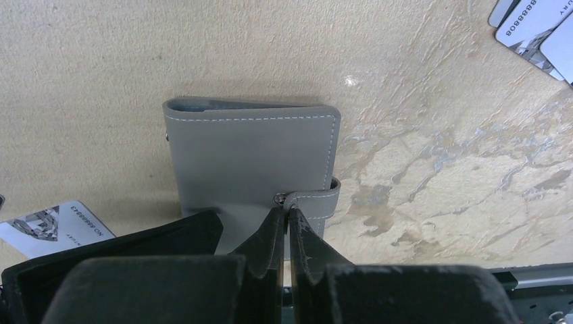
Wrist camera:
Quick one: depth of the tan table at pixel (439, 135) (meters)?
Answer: approximately 0.161 meters
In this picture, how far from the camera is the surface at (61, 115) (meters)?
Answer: approximately 0.129 meters
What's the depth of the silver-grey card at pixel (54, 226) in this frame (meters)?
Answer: approximately 0.164 meters
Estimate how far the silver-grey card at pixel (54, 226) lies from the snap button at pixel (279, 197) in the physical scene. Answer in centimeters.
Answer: approximately 12.9 centimeters
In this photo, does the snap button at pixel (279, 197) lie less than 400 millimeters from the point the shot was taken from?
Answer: yes
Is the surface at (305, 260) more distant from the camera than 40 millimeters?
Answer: yes
